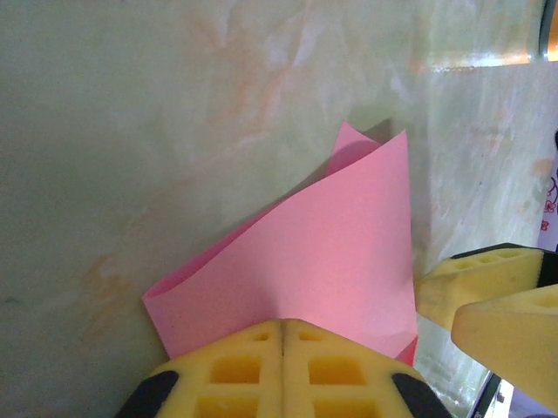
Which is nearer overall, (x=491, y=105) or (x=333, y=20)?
(x=333, y=20)

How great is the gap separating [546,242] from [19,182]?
672 millimetres

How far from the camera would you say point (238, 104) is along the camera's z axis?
0.072m

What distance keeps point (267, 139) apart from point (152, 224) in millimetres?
32

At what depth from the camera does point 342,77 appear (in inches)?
3.74

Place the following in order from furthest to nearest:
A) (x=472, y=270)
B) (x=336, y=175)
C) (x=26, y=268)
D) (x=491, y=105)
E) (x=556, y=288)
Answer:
(x=491, y=105) → (x=472, y=270) → (x=556, y=288) → (x=336, y=175) → (x=26, y=268)

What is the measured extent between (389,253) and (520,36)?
7.53 inches

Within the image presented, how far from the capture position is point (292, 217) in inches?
3.56

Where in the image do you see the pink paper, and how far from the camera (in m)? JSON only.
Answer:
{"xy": [323, 271], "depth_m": 0.104}

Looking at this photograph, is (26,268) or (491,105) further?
(491,105)

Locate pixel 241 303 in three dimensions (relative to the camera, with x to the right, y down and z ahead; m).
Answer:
(-0.009, 0.023, 0.083)

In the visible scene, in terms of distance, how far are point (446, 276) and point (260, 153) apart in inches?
4.66

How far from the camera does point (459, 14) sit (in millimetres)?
143

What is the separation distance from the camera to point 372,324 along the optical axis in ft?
0.442

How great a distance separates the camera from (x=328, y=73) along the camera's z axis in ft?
0.296

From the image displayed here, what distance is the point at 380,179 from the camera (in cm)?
11.7

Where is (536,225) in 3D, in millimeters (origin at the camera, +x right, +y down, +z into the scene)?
(345, 22, 454)

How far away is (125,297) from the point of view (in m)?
0.062
